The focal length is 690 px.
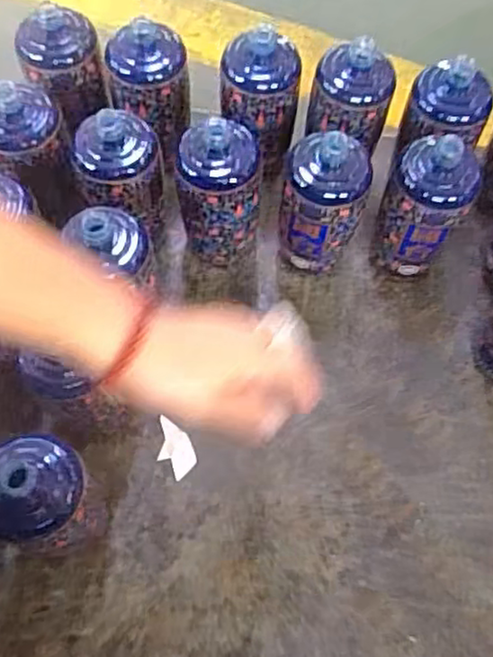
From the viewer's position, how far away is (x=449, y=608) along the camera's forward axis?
0.638 metres

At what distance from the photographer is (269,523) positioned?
66.0 cm

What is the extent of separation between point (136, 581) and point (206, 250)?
0.334 metres

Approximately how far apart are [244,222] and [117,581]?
1.188 feet

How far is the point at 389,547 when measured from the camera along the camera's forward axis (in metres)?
0.657

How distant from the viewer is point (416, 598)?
64.0cm

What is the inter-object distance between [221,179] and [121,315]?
0.295 meters

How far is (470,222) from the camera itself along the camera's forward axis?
794 mm

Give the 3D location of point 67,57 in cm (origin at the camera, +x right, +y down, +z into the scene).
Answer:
(-18.0, -27.3, 69.4)

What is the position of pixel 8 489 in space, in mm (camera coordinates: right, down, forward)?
(-171, 116, 499)

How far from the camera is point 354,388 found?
717mm

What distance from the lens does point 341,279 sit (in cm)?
77.5

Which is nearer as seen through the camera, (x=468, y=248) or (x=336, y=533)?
(x=336, y=533)

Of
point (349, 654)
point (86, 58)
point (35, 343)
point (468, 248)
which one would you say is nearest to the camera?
point (35, 343)

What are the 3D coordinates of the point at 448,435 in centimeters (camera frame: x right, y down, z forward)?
(20.6, 10.9, 70.3)

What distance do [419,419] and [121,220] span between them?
0.357 metres

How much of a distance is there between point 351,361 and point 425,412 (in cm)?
9.3

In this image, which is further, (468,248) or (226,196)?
(468,248)

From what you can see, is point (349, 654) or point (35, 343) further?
point (349, 654)

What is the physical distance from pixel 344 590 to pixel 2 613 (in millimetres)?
309

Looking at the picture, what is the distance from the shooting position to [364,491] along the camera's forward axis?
677 millimetres

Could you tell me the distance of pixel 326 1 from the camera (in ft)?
4.071

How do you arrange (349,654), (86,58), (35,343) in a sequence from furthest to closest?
(86,58) → (349,654) → (35,343)
